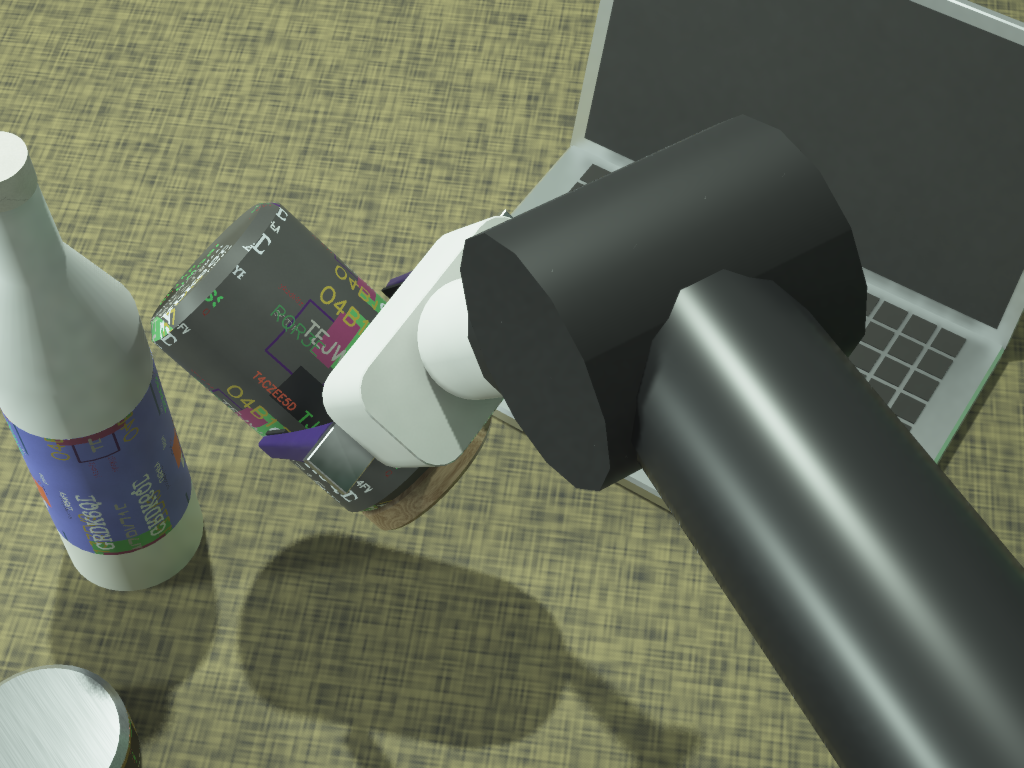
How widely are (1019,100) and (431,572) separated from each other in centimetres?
41.4

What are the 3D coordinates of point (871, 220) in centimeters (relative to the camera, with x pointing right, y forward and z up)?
(21.6, 96.2, 9.8)

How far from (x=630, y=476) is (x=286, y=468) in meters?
0.20

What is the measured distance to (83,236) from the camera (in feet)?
3.37

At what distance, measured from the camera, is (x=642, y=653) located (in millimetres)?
854

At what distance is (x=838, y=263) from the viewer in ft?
1.49

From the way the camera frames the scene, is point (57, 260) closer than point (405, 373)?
No

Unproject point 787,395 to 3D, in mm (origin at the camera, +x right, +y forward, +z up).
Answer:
(70, 408, -3)

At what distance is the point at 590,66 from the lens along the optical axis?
3.338 feet

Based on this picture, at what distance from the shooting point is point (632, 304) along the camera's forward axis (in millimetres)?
433

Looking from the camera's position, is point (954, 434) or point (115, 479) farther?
point (954, 434)

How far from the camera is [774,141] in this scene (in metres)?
0.46

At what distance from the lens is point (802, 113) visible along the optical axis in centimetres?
95.2

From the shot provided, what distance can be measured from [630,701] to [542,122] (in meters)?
0.42

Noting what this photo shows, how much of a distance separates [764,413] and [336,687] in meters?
0.49

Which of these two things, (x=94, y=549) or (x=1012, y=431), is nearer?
(x=94, y=549)

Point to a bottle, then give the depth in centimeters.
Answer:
(87, 399), 73.7 centimeters

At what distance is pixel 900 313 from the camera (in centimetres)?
97.0
